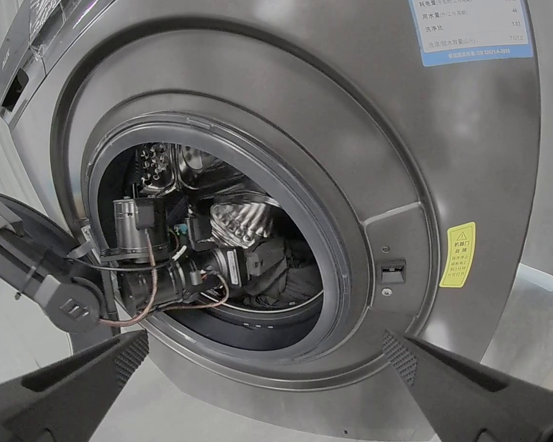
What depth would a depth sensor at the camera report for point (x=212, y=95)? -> 15.4 cm.
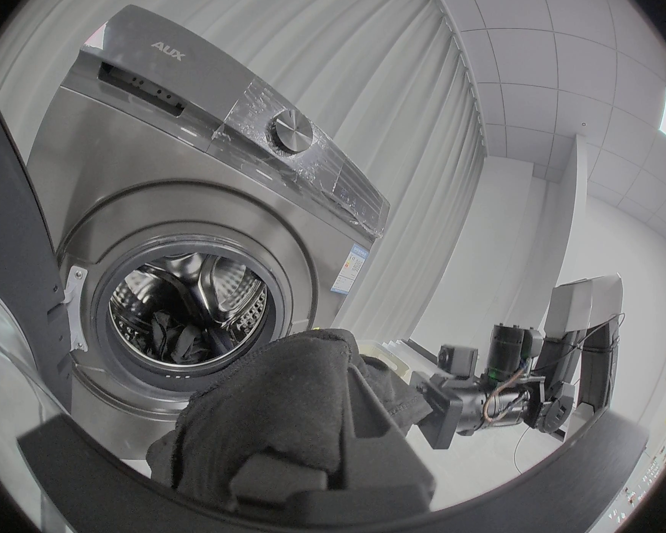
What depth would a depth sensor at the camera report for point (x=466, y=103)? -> 136.4 cm.
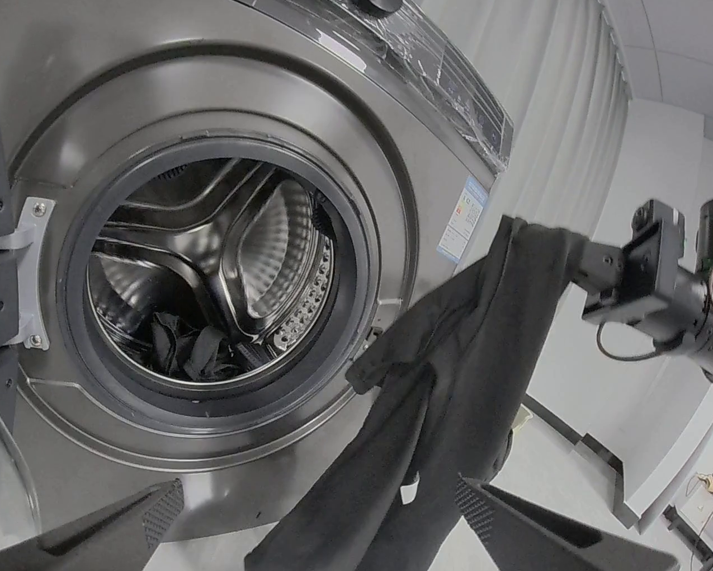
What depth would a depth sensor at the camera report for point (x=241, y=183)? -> 48.5 cm.
